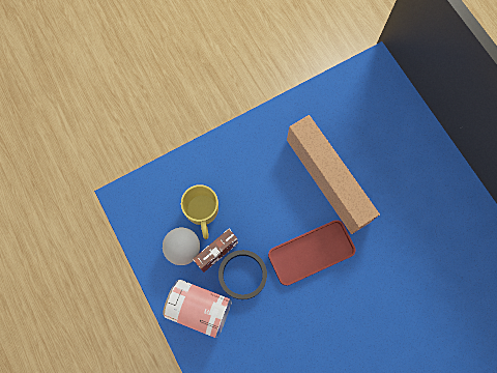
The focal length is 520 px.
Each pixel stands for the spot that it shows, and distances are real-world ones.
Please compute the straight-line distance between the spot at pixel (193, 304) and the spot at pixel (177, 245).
Around 4.4 inches

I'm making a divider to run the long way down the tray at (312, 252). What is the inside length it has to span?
Around 6.0 inches

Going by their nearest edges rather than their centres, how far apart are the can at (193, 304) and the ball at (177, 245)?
Around 1.1 inches

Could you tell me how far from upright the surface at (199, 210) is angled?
Around 90 deg

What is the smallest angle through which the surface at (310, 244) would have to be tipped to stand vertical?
Around 90 deg

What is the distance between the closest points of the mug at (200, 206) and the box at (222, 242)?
Around 0.7 inches

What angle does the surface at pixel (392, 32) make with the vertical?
Around 0 deg

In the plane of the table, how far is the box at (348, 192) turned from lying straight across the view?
Around 58 deg

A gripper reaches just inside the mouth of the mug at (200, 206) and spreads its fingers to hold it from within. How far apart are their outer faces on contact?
Around 2.6 inches

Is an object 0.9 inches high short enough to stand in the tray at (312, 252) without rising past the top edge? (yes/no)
No

